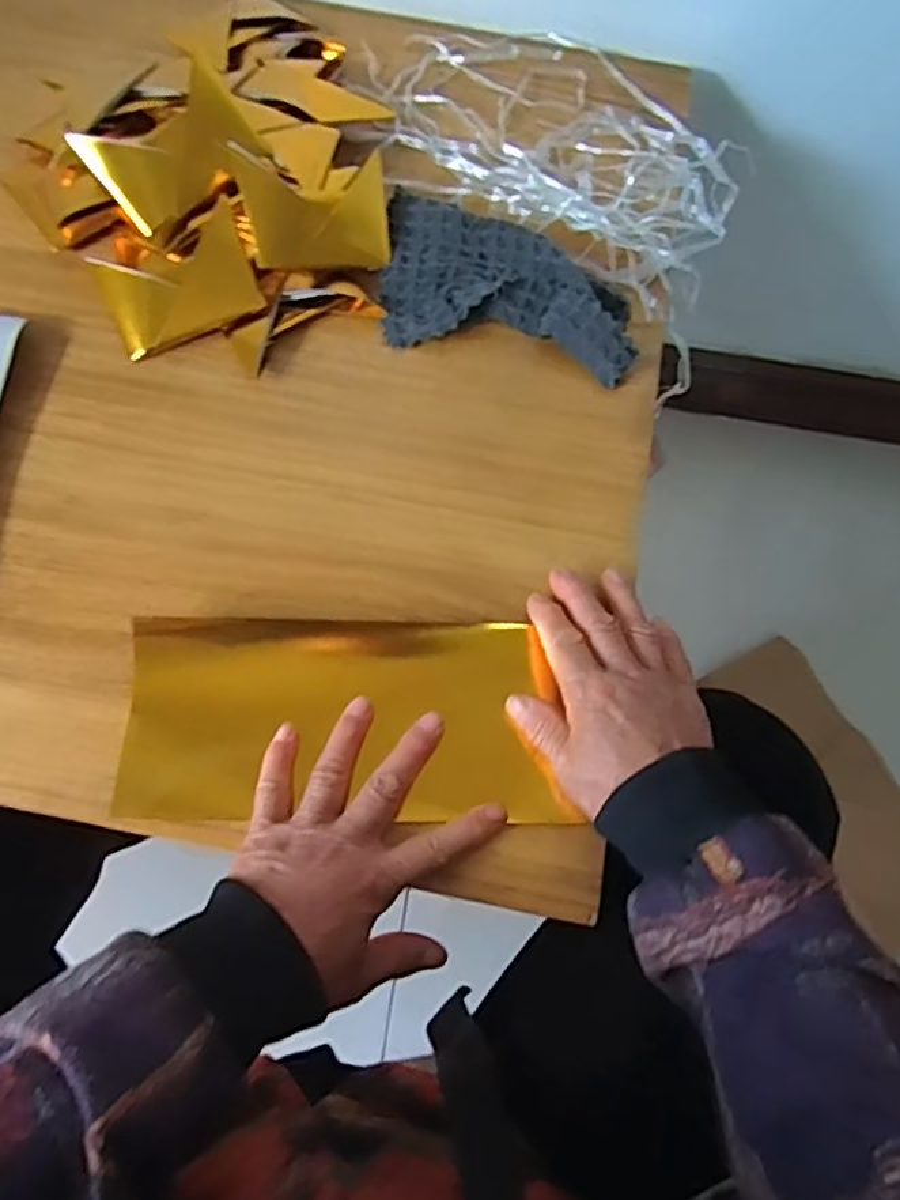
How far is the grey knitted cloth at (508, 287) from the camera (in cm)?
52.5
